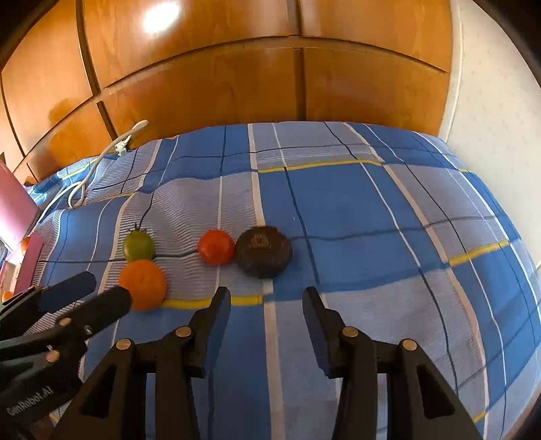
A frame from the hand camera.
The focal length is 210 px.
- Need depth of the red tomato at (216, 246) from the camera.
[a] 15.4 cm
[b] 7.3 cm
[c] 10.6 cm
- a
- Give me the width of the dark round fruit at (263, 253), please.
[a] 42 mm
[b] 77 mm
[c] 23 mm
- a
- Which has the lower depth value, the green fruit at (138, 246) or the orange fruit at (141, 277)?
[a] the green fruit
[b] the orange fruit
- b
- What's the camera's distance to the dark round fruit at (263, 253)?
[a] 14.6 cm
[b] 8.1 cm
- a
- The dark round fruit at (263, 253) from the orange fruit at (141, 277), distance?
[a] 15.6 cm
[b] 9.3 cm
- b
